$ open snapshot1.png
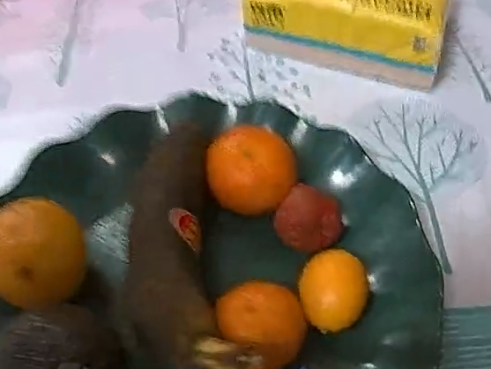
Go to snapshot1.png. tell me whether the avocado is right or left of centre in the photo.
left
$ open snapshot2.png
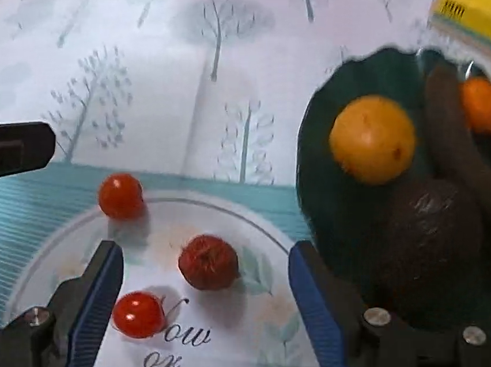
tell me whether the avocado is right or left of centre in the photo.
right
